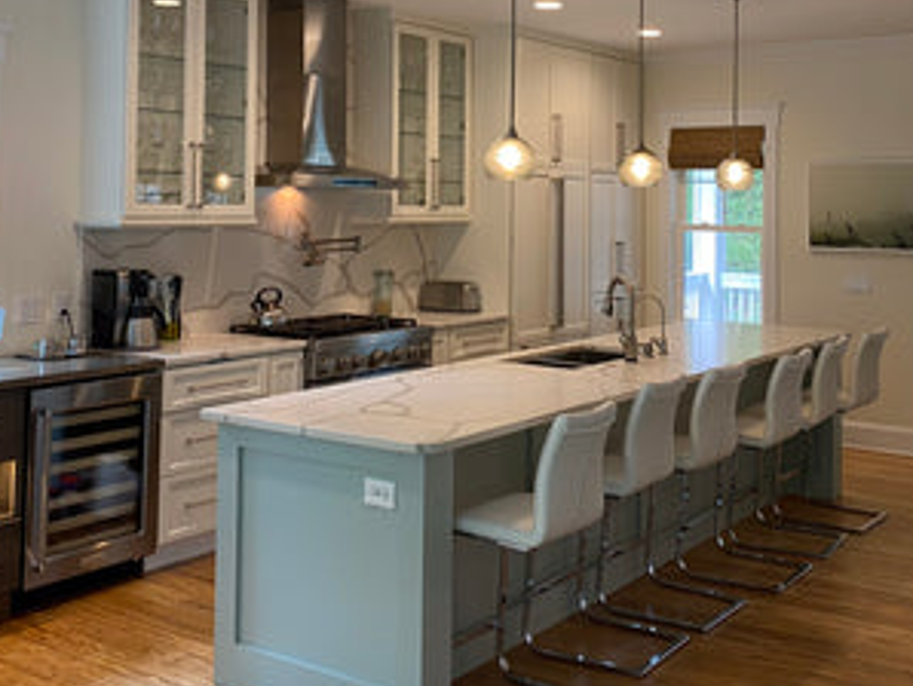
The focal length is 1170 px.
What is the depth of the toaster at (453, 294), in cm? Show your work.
Opposite edges: (417, 296), (481, 298)
Physical span: about 36.1 cm
Apparent span = sqrt((481 - 417)^2 + (298 - 296)^2) = 64 px
Depth = focal length * physical span / apparent span = 1170 * 36.1 / 64 = 660.0 cm
